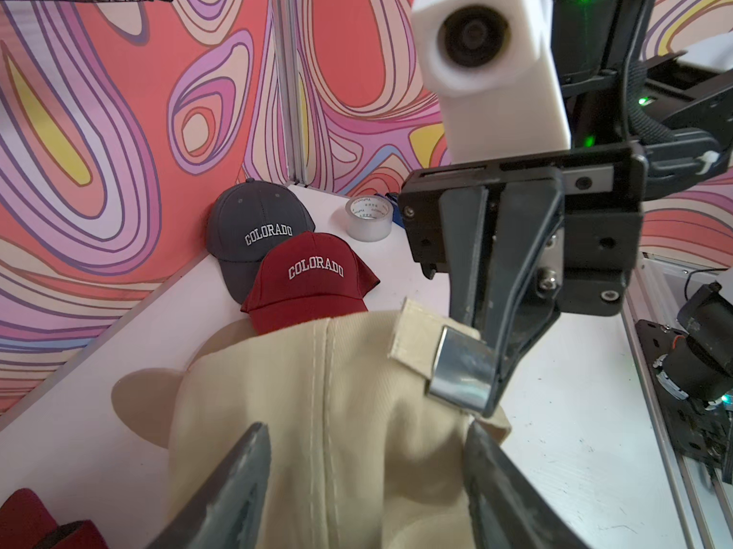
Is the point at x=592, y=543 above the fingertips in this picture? No.
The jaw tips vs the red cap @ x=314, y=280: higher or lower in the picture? The jaw tips are lower in the picture.
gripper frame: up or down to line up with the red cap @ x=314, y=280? Shift down.
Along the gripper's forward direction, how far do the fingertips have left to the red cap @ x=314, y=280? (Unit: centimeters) Roughly 31.7 cm ahead of the tips.
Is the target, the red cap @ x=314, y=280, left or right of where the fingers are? Left, as far as I can tell.
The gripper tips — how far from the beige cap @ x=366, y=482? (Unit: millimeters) The gap is 11 mm.
